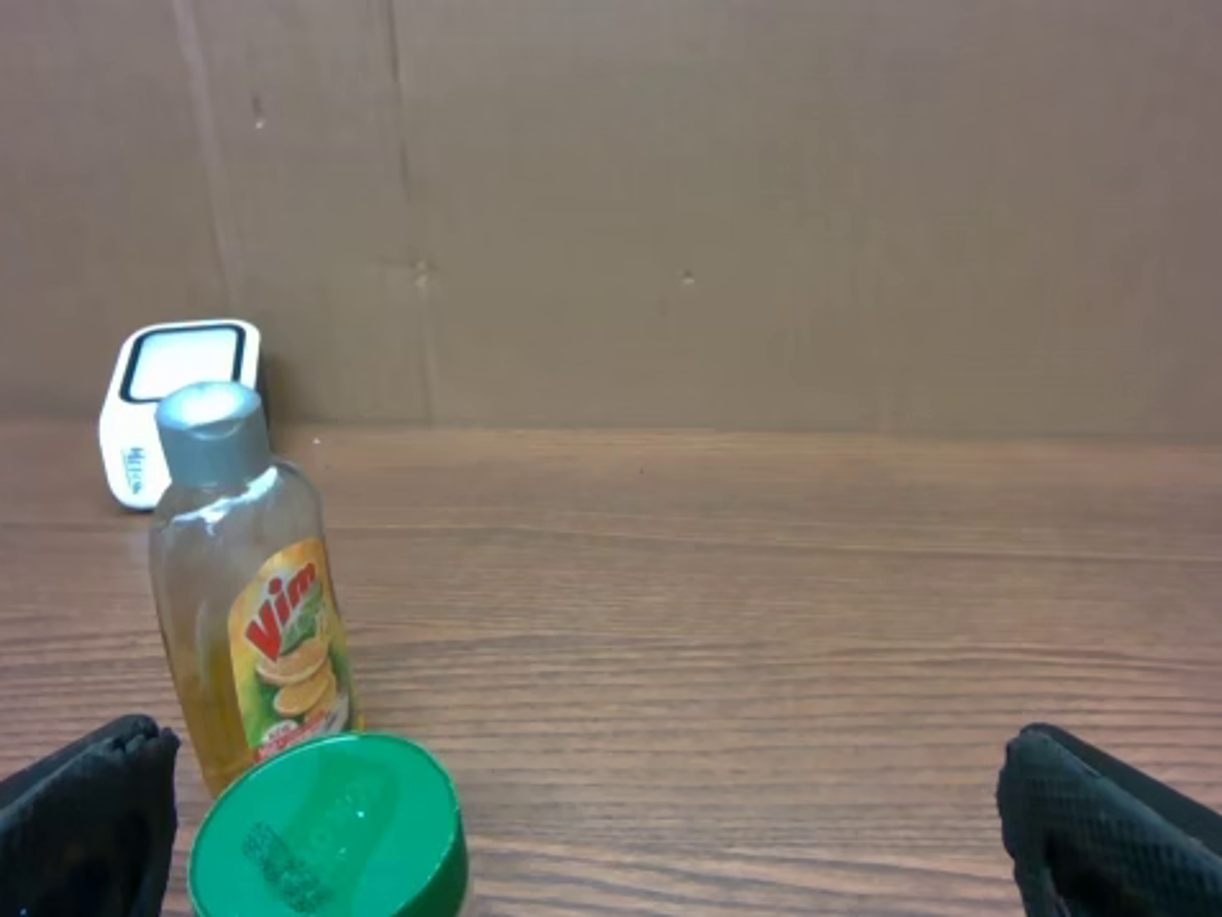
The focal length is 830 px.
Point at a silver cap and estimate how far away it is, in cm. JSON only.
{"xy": [211, 413], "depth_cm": 25.1}
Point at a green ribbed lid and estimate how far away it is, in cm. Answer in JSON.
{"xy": [331, 836], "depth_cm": 20.6}
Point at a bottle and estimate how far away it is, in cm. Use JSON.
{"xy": [239, 549], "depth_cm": 26.2}
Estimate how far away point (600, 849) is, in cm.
29.9
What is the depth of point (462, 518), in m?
0.514
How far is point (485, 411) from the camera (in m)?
0.645
